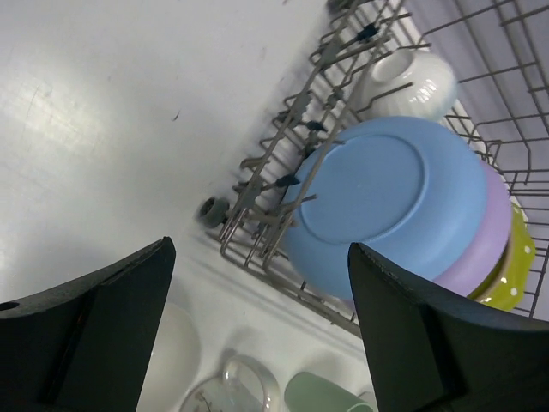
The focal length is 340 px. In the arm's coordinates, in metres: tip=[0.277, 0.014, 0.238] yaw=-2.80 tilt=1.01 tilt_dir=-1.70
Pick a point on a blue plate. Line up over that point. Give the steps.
Blue plate: at (386, 197)
Where the gripper would land: (137, 220)
Offset right in the image ≈ 0.146 m
Offset up in the image ≈ 0.025 m
Image right, in the arm's axes = (cos(yaw), sin(yaw)) = (cos(-2.80), sin(-2.80)) = (-0.942, -0.335)
Image up, in the arm's axes = (-sin(yaw), cos(yaw)) = (0.335, -0.942)
Move = offset right × image right + offset up × image up = 0.146 × (-0.942, -0.335) + 0.025 × (0.335, -0.942) = (-0.129, -0.072) m
New position = tip + move = (0.277, 0.014) + (-0.129, -0.072) = (0.148, -0.058) m
Length of the move = √((-0.129)² + (-0.072)²) = 0.148 m
Lined up before the move (within 0.02 m)? 0.148 ≥ 0.02, so no
